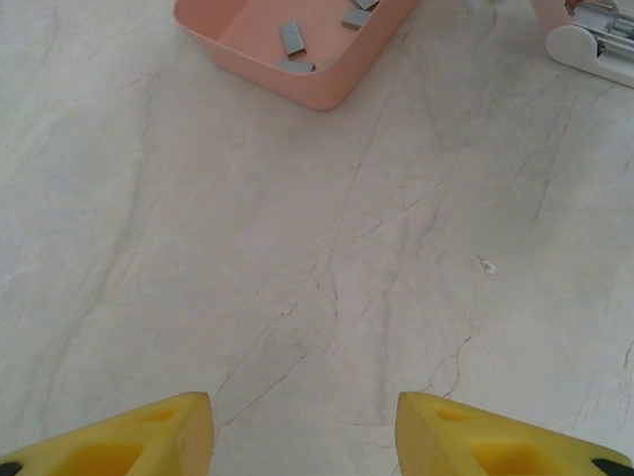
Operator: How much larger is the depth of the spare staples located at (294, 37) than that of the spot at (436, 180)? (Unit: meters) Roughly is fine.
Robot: 0.05
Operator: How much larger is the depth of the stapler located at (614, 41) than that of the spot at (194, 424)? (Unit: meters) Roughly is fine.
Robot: 0.16
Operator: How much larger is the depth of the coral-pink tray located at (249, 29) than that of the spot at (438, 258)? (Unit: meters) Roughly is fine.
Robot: 0.09
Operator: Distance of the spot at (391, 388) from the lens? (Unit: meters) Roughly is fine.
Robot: 0.22
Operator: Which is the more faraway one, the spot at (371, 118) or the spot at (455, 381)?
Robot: spot at (371, 118)
